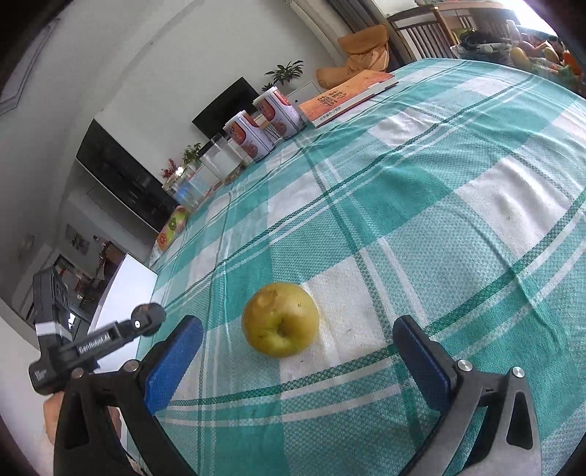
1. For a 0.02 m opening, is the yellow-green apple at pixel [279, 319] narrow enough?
No
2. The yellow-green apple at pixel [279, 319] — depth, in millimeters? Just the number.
120
